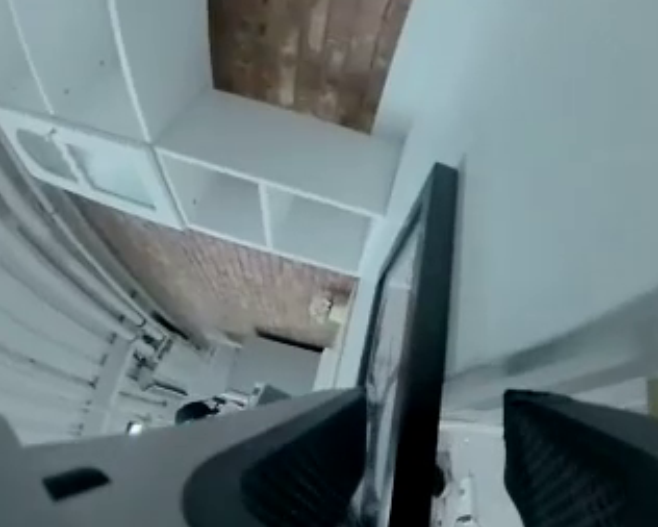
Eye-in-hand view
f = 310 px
Camera-to-surface at (244, 382) range?
A. 5309 millimetres B. 2673 millimetres
Answer: B
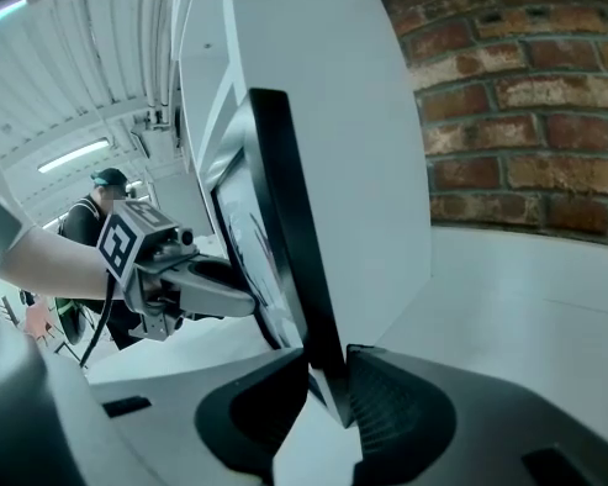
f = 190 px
Camera-to-surface at (178, 215) range?
A. 3810 millimetres B. 1024 millimetres C. 1975 millimetres
Answer: C
